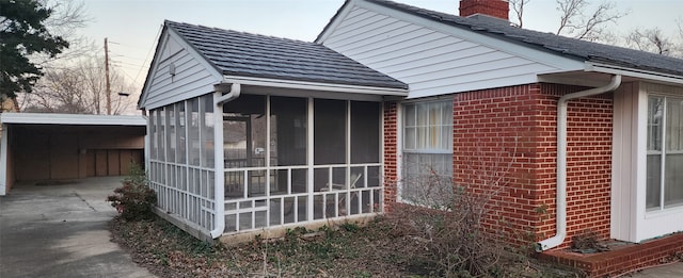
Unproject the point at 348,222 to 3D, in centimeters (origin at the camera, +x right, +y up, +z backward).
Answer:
(12, -139, -713)

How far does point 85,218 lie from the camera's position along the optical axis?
9.85 metres

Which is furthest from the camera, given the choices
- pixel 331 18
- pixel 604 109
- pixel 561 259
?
pixel 331 18

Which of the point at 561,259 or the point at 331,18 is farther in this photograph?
the point at 331,18

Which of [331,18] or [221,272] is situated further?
[331,18]

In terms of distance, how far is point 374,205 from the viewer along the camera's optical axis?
752 centimetres

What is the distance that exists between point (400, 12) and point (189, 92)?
3.81 m

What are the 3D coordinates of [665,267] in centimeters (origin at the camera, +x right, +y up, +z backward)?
(402, -160, -529)

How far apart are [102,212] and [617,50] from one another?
1228cm

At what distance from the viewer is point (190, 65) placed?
22.5 feet

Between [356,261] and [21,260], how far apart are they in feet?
16.1

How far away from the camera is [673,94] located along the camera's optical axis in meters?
6.13

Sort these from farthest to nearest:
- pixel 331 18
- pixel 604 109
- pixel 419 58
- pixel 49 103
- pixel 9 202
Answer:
1. pixel 49 103
2. pixel 9 202
3. pixel 331 18
4. pixel 419 58
5. pixel 604 109

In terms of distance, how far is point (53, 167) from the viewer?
2012 cm

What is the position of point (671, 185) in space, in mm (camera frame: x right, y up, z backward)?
(4847, -689, -6254)

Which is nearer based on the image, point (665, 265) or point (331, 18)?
point (665, 265)

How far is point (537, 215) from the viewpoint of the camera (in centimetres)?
524

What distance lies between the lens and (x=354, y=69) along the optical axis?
7703mm

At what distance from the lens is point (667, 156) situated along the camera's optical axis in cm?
614

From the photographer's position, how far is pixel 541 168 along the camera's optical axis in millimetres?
5289

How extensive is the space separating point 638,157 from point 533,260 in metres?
2.06

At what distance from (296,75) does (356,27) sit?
9.30 ft

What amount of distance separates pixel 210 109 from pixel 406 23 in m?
3.54
